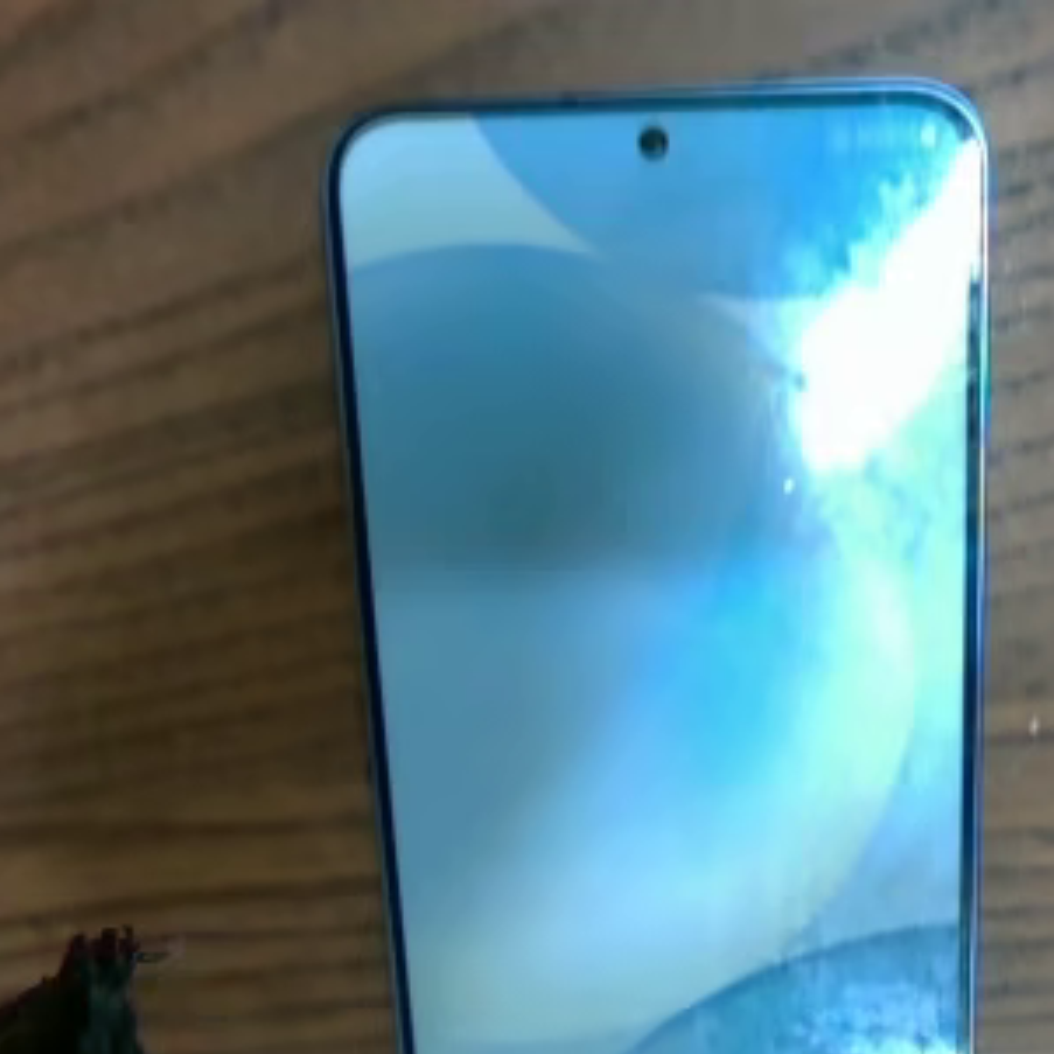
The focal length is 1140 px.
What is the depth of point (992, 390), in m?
0.142
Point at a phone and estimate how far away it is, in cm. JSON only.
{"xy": [663, 278], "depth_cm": 13.0}
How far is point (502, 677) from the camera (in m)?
0.139
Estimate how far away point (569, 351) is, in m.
0.132
